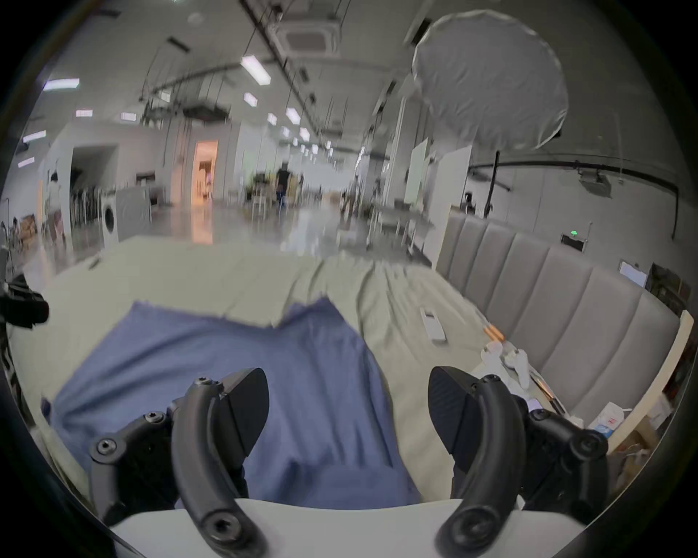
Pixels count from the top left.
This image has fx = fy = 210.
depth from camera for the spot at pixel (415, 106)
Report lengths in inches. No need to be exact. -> Around 174 inches.
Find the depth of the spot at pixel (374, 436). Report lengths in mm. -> It's 261 millimeters away.
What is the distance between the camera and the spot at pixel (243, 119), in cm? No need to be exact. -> Looks like 539 centimeters.
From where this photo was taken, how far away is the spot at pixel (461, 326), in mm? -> 596 millimeters or so.
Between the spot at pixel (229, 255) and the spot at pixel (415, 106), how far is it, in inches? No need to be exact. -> Straight line: 258 inches.
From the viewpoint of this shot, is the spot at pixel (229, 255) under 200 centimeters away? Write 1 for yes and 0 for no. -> 1
